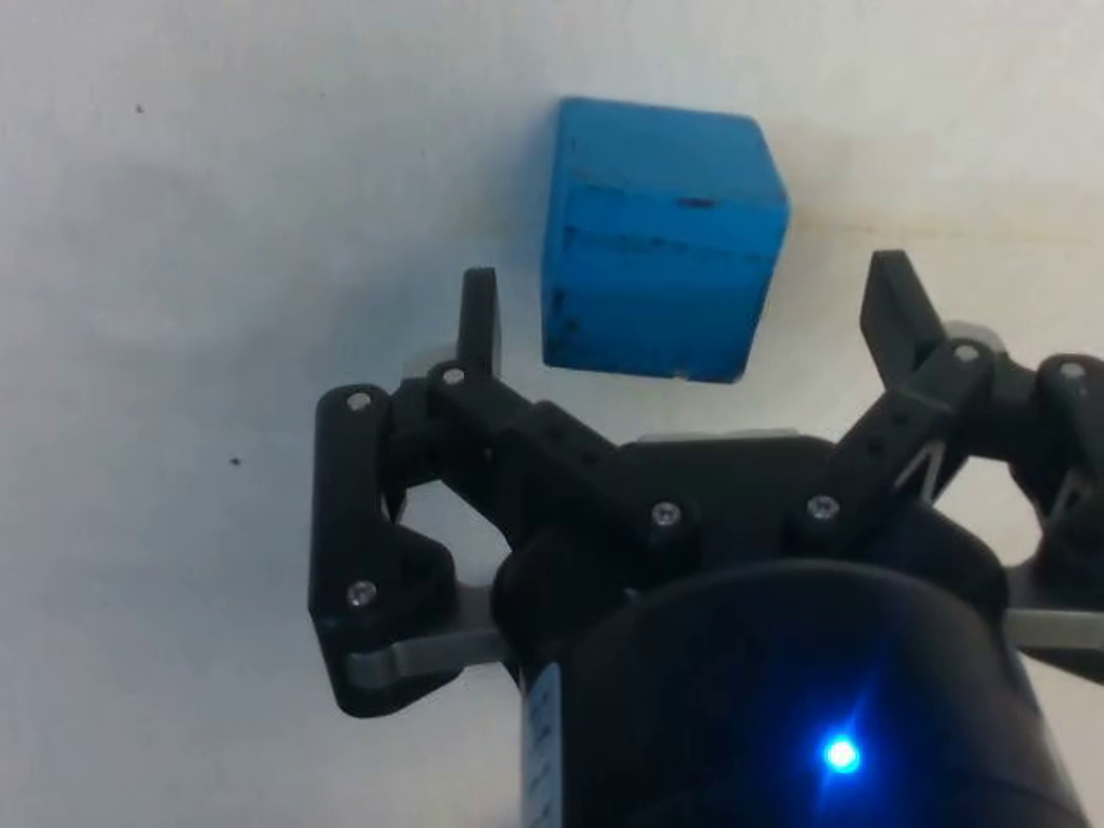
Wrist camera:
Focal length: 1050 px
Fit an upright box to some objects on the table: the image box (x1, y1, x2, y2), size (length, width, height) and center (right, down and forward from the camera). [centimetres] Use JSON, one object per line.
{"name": "blue cube", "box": [542, 98, 788, 381], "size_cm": [5.0, 4.8, 5.2], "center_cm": [2.3, -4.5, 25.9]}

